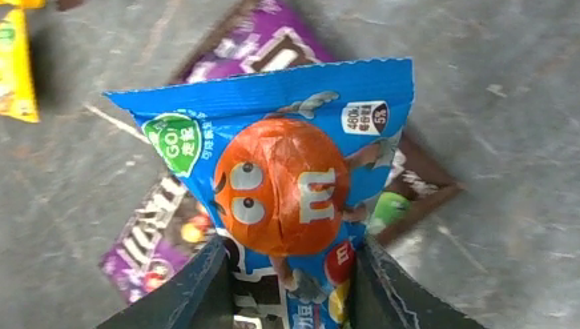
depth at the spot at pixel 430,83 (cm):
20.8
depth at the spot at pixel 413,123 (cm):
21.3
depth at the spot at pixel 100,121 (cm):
32.1
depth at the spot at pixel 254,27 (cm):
22.7
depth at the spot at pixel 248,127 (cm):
12.0
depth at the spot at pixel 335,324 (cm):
13.5
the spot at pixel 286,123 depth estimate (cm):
11.9
